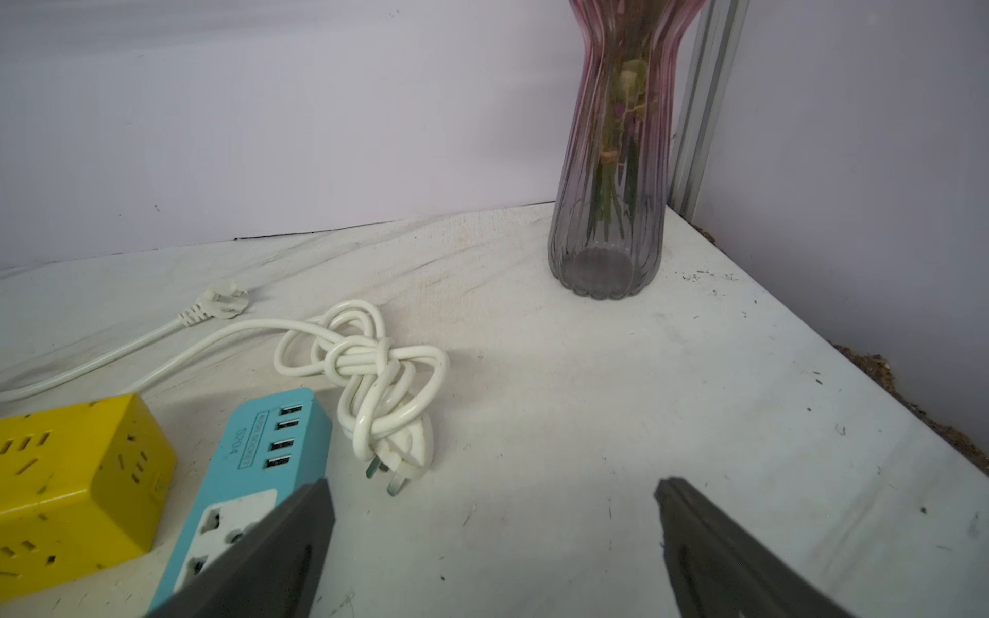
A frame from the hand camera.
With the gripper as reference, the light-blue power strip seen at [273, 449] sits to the left.
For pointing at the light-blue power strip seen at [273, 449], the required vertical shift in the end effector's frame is down.
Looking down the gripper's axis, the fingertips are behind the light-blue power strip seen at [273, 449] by 8 cm.
